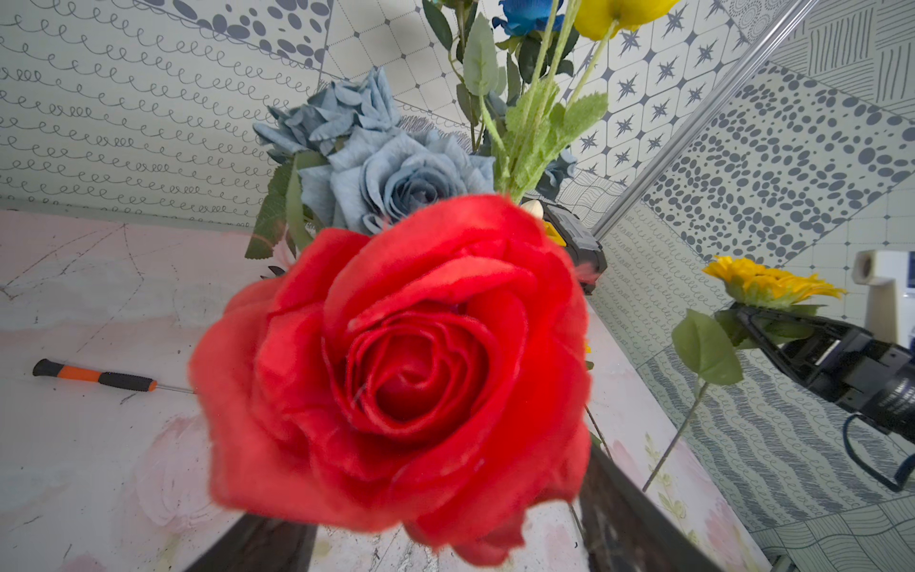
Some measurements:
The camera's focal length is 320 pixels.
Query: Is the orange-and-black screwdriver at pixel [94, 377] less than 200 mm from the gripper's fingertips? (yes/no)
Result: no
